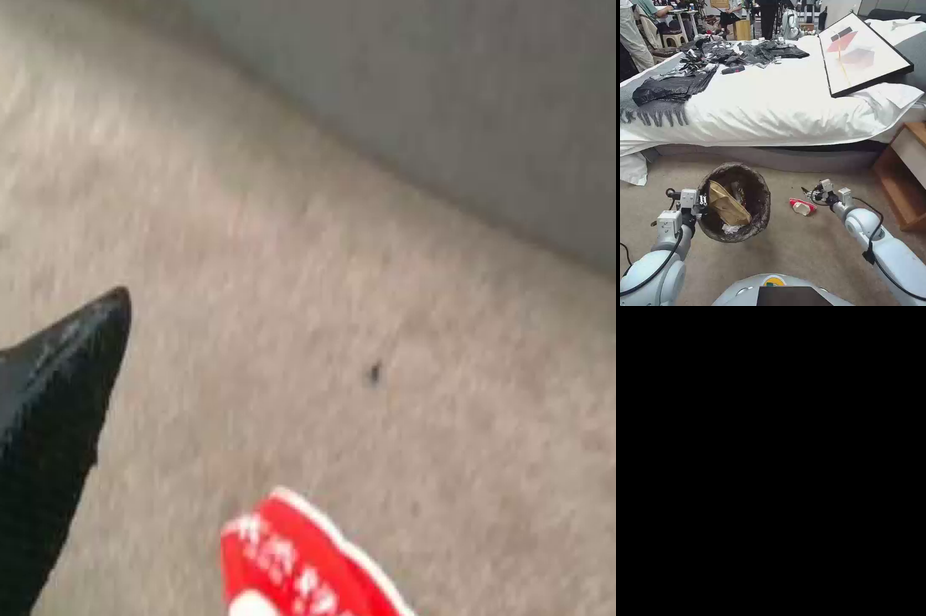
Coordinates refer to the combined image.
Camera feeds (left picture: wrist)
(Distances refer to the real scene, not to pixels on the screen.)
A straight line from the spot at pixel (235, 313) to the spot at pixel (200, 285) would be 3.4 cm long.
The distance of the spot at pixel (80, 93) from the spot at pixel (529, 595) is about 47.5 cm.
The spot at pixel (200, 285) lies at roughly 45.6 cm from the camera.
